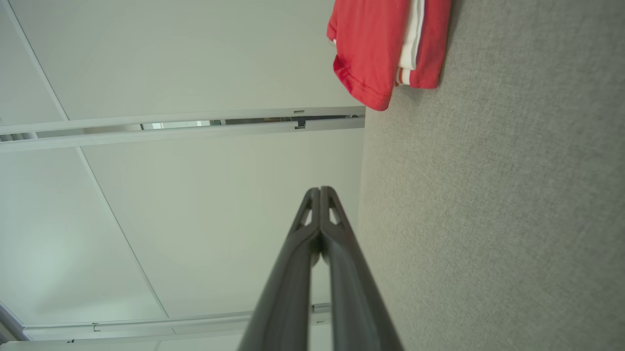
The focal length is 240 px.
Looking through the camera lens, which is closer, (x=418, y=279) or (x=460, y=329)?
(x=460, y=329)

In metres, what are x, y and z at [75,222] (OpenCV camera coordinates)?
(-0.954, 0.196, 0.936)

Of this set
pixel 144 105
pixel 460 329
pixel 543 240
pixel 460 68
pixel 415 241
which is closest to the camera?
pixel 543 240

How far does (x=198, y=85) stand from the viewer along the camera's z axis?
75.3 cm

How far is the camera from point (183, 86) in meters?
0.750

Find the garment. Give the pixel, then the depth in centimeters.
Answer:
[385, 44], 21.5 centimeters

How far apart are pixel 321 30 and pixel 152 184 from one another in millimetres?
792

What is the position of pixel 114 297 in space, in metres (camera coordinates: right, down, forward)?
(-0.977, 0.612, 1.150)

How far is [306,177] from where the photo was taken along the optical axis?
929mm

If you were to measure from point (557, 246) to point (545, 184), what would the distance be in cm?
3.5

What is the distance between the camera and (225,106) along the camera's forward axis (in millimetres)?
792

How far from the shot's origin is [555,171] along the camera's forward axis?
0.125 m

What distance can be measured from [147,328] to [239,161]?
45.44 inches

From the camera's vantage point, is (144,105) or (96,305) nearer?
(144,105)

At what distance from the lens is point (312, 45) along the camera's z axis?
722mm

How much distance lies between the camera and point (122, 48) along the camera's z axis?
683mm

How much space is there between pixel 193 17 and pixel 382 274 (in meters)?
0.805

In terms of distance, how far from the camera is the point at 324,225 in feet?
0.268
